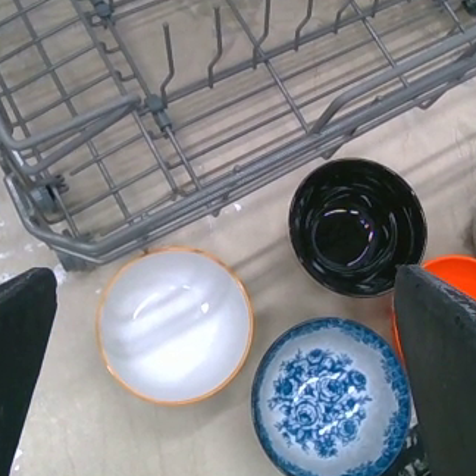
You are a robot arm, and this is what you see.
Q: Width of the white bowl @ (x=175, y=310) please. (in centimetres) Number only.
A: 11.3
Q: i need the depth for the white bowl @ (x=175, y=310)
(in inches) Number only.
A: 17.9
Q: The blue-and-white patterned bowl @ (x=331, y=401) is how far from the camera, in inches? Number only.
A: 17.9
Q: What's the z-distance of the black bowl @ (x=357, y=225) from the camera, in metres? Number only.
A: 0.496
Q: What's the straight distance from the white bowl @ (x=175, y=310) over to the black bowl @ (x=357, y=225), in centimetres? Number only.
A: 17.0
